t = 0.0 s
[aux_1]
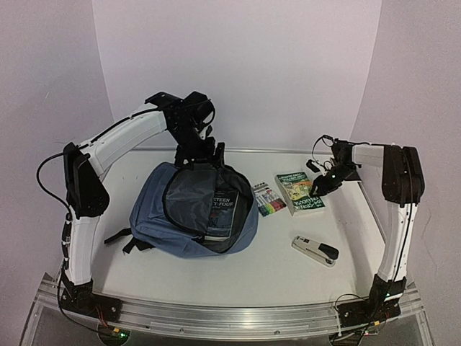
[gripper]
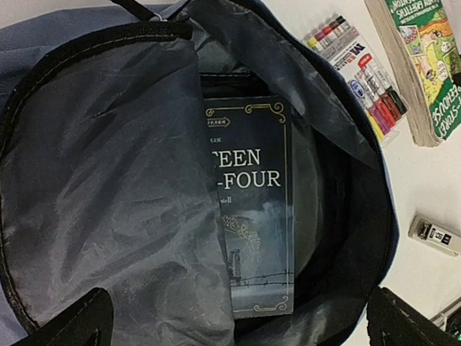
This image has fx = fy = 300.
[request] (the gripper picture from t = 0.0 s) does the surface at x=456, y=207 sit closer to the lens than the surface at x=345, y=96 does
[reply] no
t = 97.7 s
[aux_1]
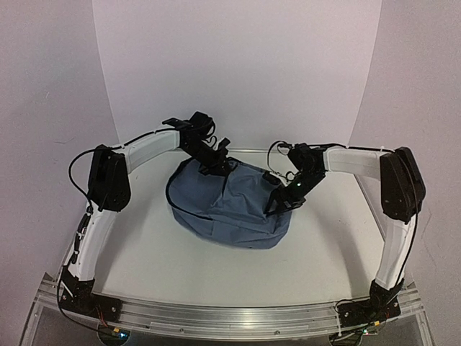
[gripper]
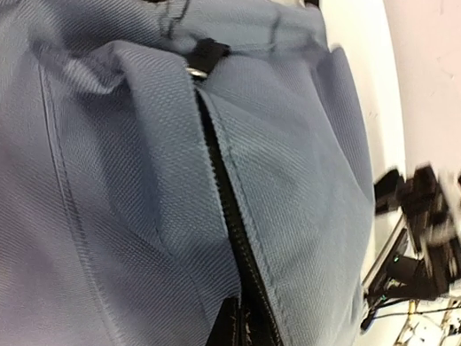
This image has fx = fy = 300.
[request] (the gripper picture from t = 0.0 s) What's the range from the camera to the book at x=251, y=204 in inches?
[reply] 10.4 inches
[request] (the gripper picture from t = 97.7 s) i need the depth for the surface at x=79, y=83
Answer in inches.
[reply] 4.5 inches
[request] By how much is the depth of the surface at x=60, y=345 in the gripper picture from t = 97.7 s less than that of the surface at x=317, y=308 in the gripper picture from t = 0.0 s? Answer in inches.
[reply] 6.4 inches
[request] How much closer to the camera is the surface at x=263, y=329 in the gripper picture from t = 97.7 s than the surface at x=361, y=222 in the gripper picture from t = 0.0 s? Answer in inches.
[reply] 7.5 inches
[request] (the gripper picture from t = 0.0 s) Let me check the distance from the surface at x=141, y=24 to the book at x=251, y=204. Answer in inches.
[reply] 6.9 inches
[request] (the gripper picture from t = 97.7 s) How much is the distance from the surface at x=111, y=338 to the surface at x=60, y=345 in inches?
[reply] 1.0 inches
